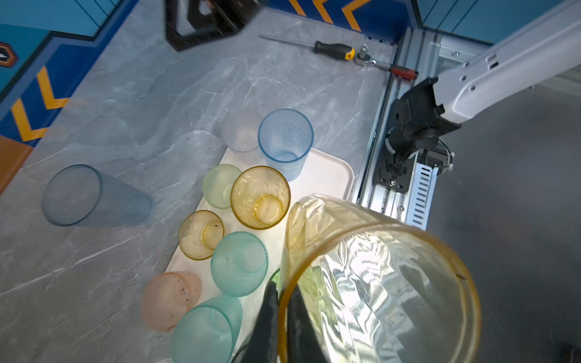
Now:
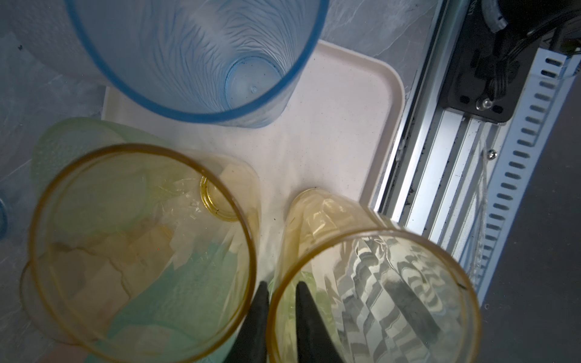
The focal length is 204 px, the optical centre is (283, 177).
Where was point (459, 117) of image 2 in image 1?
[384, 189]
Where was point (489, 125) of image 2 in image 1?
[399, 194]
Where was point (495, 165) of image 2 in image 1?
[406, 215]
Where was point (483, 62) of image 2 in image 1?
[390, 165]
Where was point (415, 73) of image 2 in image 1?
[360, 167]
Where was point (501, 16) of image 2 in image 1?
[392, 148]
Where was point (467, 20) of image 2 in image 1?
[381, 148]
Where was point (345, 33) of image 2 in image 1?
[327, 148]
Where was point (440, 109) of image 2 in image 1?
[374, 184]
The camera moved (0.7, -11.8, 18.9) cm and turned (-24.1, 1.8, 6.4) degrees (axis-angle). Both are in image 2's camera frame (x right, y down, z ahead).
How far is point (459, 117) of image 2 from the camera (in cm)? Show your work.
Match in image 1: (384, 189)
Lens distortion: small
Corrected for the turn = (384, 189) rotated by (24.1, -1.8, -6.4) degrees = (379, 88)
Parallax in x = 379 - 459 = -80 px
Pixels from centre = 379 - 283 = 96 px
Depth = (focal length · move right - pixels from centre · move ahead) / parallax = (204 · 0.7 - 96 · 18.9) / (-80) = (142.8 - 1814.4) / (-80) = -1671.6 / (-80) = 20.9 cm
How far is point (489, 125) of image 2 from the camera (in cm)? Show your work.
Match in image 1: (399, 194)
Lens distortion: small
Corrected for the turn = (399, 194) rotated by (24.1, -1.8, -6.4) degrees = (395, 92)
Parallax in x = 395 - 489 = -94 px
Pixels from centre = 395 - 283 = 112 px
Depth = (focal length · move right - pixels from centre · move ahead) / parallax = (204 · 0.7 - 112 · 18.9) / (-94) = (142.8 - 2116.8) / (-94) = -1974 / (-94) = 21.0 cm
